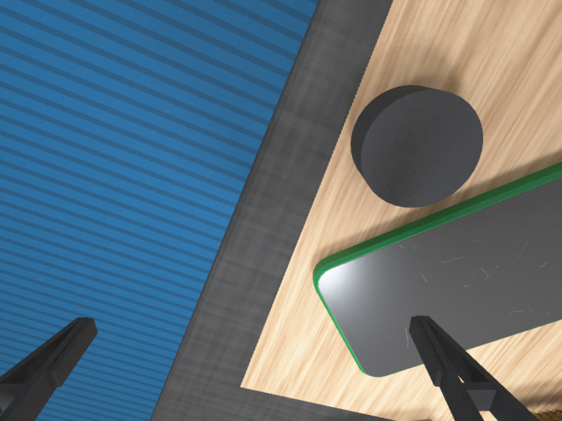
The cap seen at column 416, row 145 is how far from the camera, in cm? It's about 10.6 cm away.
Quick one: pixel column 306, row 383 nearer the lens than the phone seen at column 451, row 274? no
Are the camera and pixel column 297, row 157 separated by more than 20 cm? no
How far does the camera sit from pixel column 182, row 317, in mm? I'd estimate 1175 mm.
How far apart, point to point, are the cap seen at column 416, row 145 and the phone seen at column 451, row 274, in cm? Just about 6.4 cm.
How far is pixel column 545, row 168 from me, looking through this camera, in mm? About 128 mm.
